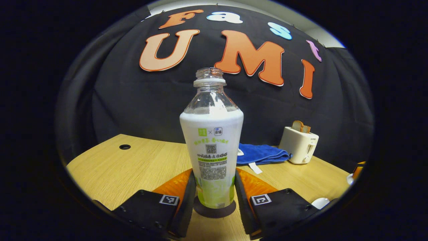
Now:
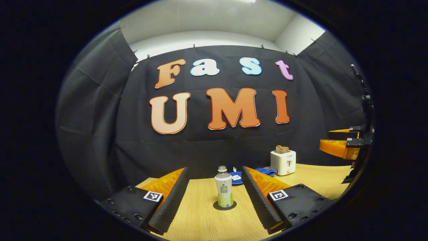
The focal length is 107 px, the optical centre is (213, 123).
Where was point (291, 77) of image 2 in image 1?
[320, 59]
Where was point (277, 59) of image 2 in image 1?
[308, 39]
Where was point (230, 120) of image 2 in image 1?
[247, 66]
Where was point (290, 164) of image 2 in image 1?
[309, 150]
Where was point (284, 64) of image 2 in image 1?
[314, 46]
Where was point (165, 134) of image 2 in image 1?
[152, 71]
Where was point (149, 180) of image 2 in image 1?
[118, 137]
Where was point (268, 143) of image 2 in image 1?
[285, 114]
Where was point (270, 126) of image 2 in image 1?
[292, 94]
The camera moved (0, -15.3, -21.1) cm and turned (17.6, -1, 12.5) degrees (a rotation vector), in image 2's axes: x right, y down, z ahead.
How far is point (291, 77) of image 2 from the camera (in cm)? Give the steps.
In image 1: (320, 59)
Lens distortion: too large to triangulate
Depth ≈ 74.4 cm
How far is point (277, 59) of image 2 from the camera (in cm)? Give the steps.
In image 1: (308, 39)
Lens distortion: too large to triangulate
Depth ≈ 80.3 cm
